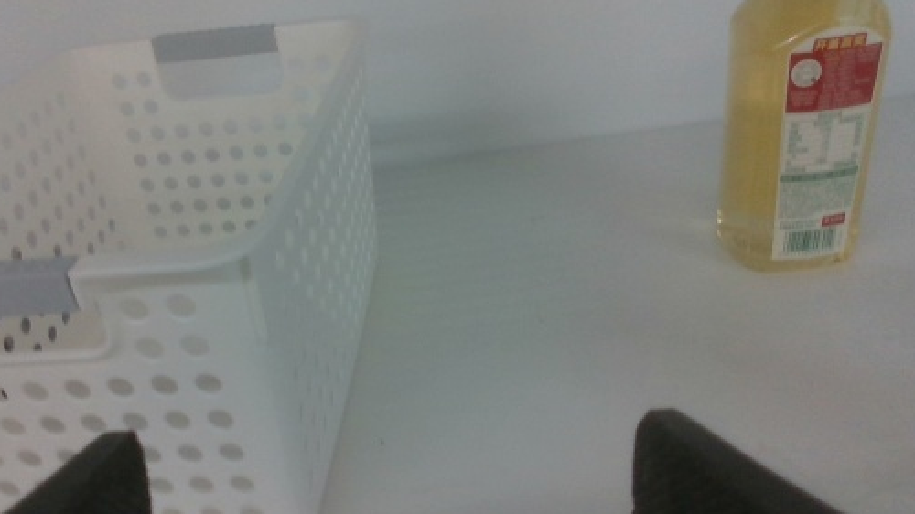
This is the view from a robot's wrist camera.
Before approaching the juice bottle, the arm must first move 198 mm right and 1 mm up.
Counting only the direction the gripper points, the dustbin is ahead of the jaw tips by 124 mm.
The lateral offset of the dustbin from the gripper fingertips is 68 mm left.
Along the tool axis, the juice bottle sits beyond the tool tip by 286 mm.
